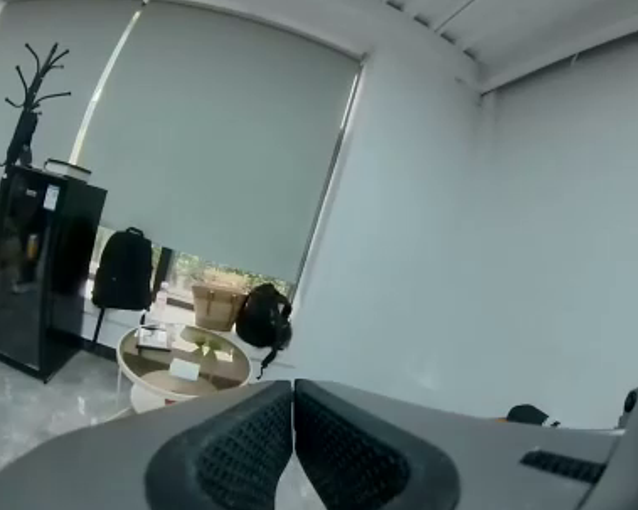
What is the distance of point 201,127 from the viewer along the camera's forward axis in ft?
5.177

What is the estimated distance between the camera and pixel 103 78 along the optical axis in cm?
130.2

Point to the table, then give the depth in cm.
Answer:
(187, 367), 88.9 cm

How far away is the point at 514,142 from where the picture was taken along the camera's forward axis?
64.65 inches

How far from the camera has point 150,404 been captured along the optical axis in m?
0.936

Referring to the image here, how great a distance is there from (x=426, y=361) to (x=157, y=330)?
76.71 inches

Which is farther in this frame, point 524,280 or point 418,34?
point 418,34

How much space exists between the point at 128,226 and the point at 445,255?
2396 mm

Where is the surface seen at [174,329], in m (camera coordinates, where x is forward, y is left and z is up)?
(1.241, 0.794, -0.414)

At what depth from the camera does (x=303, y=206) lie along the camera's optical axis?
1.855 meters

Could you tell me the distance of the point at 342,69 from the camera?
1829mm

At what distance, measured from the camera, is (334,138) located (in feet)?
6.149

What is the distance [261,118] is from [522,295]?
7.007 ft

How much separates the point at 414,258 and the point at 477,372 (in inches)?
36.54

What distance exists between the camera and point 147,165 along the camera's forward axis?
4.897ft

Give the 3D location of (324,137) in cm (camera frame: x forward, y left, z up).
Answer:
(185.0, -4.9, 90.3)

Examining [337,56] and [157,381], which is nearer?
[157,381]

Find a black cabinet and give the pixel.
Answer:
(42, 273)

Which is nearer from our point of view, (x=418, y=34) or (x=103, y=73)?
(x=103, y=73)
